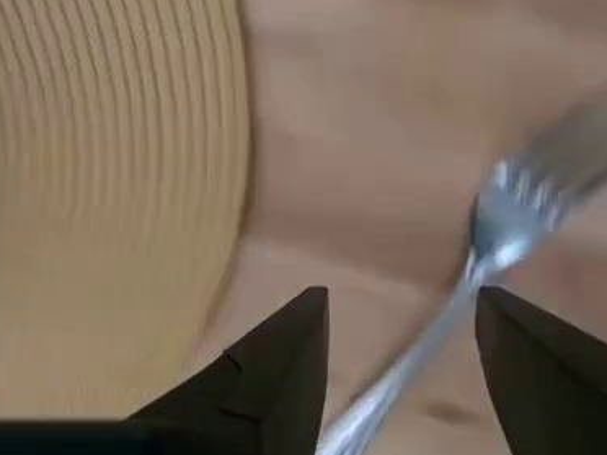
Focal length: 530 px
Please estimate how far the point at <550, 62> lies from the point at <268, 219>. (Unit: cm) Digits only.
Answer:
10.6
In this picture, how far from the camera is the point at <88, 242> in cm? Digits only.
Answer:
20.6
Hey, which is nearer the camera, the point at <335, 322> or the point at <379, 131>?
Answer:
point at <379, 131>
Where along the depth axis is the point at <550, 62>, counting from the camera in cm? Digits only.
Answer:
15.3
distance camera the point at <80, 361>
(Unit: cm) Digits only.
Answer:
22.9
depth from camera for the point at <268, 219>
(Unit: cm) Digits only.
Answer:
19.0
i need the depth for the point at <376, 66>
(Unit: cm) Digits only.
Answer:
16.3
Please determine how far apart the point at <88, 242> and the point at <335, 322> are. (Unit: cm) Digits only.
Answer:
9.7
